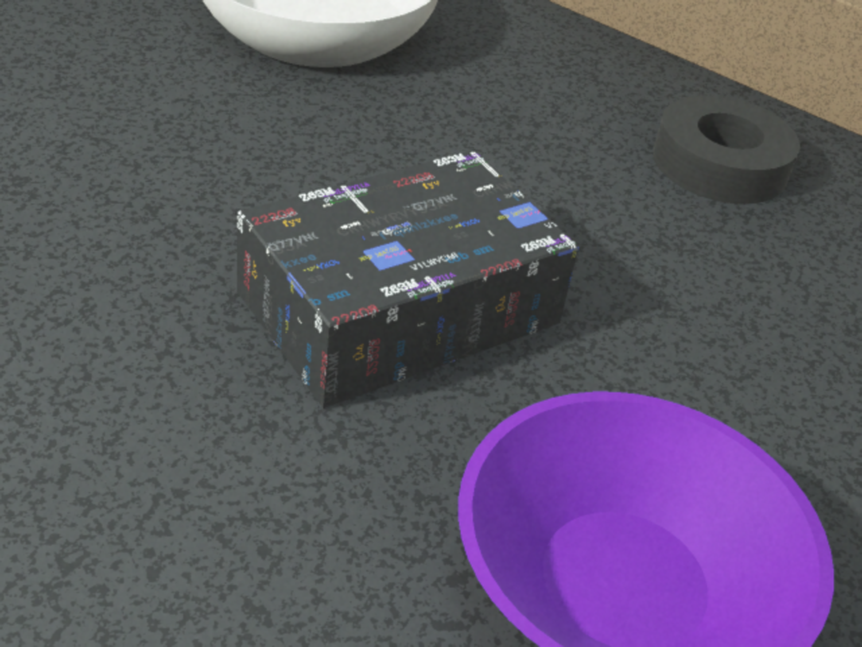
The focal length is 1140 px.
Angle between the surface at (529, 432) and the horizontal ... 51°
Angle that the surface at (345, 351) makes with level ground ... 90°
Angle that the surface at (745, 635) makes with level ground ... 44°
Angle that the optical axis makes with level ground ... 41°
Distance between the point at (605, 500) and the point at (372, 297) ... 10.3 cm
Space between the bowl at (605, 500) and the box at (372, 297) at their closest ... 5.3 cm
